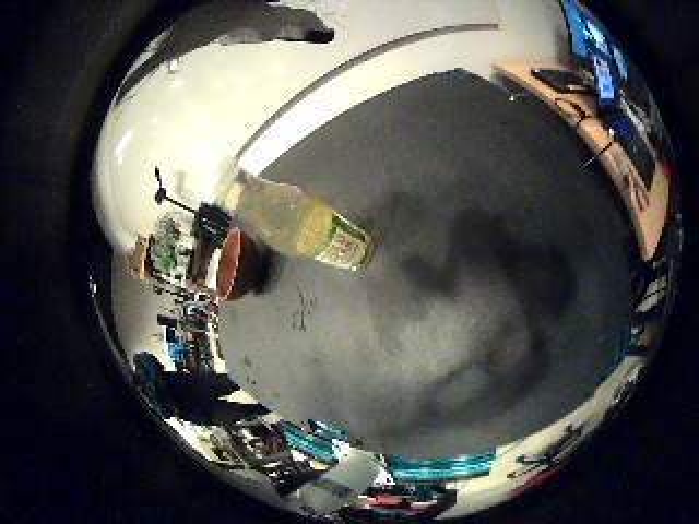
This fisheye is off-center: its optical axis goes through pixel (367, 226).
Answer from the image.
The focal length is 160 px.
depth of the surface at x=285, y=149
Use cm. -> About 66.3 centimetres
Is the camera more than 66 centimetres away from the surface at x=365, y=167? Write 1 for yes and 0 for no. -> 0
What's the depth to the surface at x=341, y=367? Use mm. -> About 198 millimetres
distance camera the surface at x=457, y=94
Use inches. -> About 13.8 inches
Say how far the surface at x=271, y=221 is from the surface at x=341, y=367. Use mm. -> About 241 millimetres
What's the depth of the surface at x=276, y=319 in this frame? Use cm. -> About 29.0 centimetres
